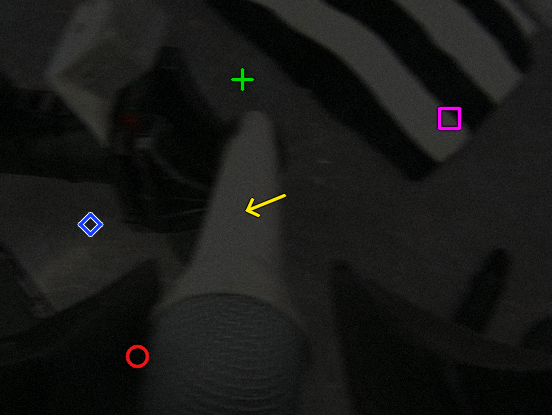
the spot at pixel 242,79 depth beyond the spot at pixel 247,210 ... 0.352 m
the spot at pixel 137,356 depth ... 0.114 m
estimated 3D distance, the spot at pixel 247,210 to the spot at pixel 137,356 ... 0.070 m
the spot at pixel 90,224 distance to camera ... 0.471 m
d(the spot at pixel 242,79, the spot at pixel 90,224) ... 0.247 m
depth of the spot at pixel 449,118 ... 0.509 m
